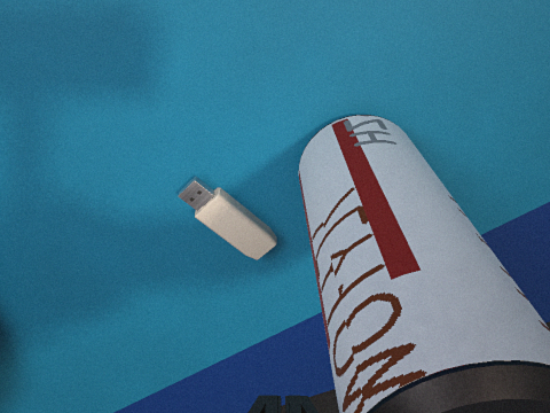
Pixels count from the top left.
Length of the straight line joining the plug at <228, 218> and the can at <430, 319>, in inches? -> It's about 5.0in.
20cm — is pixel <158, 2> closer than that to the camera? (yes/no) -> yes
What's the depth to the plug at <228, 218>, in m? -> The plug at <228, 218> sits about 0.207m away.
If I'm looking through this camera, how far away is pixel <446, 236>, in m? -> 0.115m from the camera.
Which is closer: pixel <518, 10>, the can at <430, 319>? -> I'd say the can at <430, 319>.
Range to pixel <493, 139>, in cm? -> Around 20.1cm.
